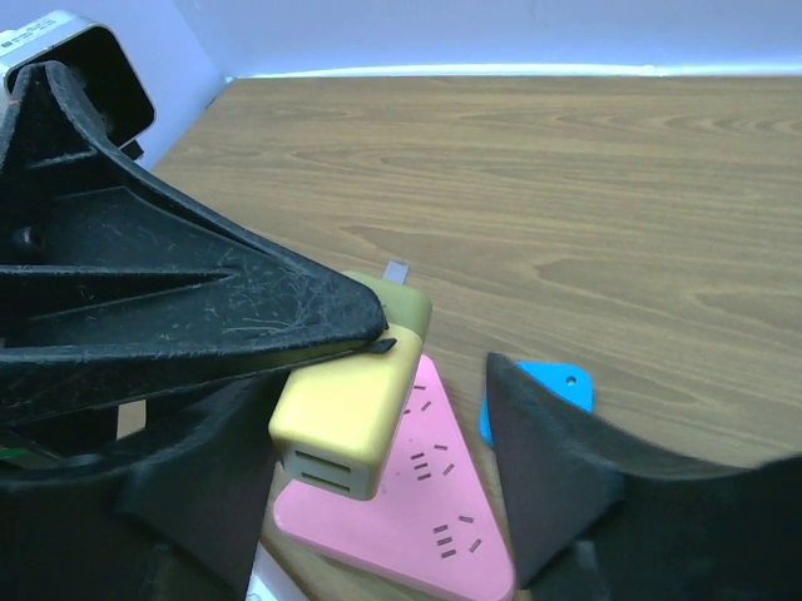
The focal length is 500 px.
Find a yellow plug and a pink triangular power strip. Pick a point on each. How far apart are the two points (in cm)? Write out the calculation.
Yellow plug: at (341, 406), depth ≈ 10.2 cm
Pink triangular power strip: at (427, 532), depth ≈ 25.5 cm
Offset across the image ≈ 10.1 cm
Depth offset = 25.5 − 10.2 = 15.3 cm
Straight-line distance = √(offset across the image² + depth offset²) = √(10.1² + 15.3²) = 18.3 cm
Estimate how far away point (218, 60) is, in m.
0.755
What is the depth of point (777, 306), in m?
0.299
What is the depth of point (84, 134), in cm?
12.3
